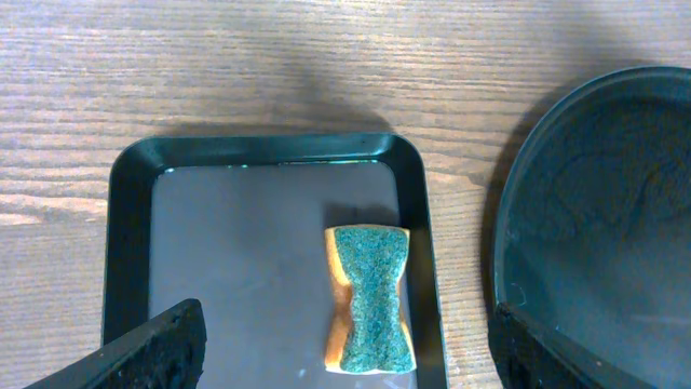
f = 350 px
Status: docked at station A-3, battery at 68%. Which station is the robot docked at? The robot is docked at station A-3.
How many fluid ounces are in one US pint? 16 US fluid ounces
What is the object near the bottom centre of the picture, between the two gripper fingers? It is a green and orange sponge.
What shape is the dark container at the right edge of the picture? It looks round, though part of it is out of view.
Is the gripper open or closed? The gripper is open.
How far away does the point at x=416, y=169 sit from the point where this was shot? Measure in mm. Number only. 245
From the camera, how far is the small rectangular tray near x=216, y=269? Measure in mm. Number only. 233
